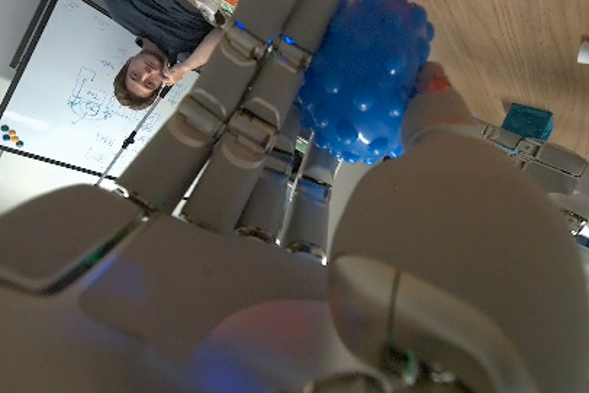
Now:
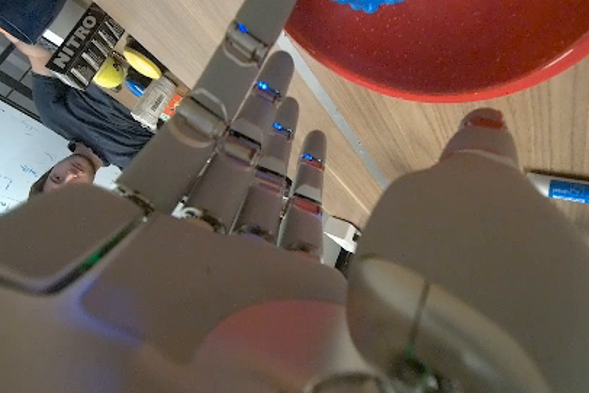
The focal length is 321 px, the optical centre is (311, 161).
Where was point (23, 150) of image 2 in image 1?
[100, 45]
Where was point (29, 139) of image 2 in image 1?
[104, 35]
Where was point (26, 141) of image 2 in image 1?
[101, 36]
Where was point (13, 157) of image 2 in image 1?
[93, 51]
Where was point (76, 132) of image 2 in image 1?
[140, 28]
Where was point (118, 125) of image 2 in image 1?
[178, 19]
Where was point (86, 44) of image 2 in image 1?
out of view
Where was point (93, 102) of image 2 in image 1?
out of view
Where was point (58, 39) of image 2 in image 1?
out of view
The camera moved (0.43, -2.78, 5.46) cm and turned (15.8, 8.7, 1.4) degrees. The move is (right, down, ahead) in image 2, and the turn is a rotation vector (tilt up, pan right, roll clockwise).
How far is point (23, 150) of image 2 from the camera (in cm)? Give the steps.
In image 1: (100, 45)
Lens distortion: small, but non-square pixels can throw off triangulation
Depth ≈ 147.0 cm
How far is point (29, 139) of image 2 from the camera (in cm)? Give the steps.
In image 1: (104, 35)
Lens distortion: small, but non-square pixels can throw off triangulation
Depth ≈ 148.0 cm
